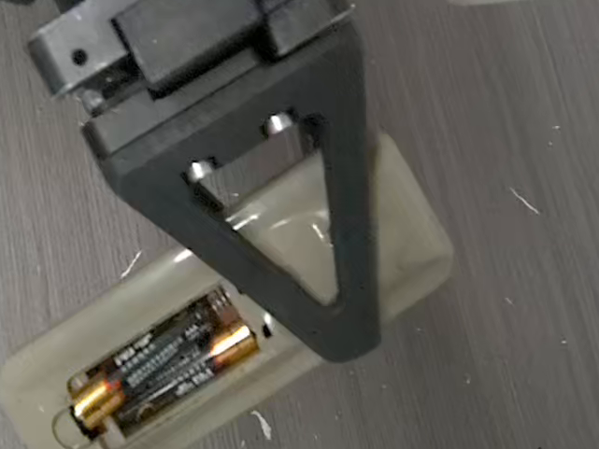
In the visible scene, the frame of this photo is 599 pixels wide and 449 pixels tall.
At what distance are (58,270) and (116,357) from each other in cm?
17.1

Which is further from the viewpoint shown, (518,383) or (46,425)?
(518,383)

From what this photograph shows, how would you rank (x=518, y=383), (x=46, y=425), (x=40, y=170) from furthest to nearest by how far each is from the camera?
(x=518, y=383), (x=40, y=170), (x=46, y=425)

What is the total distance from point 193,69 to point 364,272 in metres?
0.067

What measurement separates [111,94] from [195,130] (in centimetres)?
2.2

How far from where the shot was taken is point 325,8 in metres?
0.137

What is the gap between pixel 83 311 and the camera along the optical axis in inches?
6.81

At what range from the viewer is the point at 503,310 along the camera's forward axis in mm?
409

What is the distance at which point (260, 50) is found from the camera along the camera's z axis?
142mm

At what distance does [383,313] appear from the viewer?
0.590 ft

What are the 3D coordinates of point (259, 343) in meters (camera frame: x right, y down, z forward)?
(-0.013, 0.031, 0.177)

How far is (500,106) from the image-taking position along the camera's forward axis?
1.421 feet

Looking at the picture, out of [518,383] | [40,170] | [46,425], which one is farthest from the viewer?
[518,383]

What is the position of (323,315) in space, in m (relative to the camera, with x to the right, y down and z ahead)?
(0.005, 0.022, 0.166)

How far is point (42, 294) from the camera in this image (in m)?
0.317

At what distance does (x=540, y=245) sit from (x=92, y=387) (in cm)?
33.2

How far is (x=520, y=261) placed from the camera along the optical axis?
0.419 meters

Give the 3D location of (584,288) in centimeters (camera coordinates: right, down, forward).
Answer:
(17.5, 3.7, 43.3)

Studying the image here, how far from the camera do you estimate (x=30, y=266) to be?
0.317m

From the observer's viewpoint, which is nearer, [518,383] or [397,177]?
[397,177]

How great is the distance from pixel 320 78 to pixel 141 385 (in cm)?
9.0
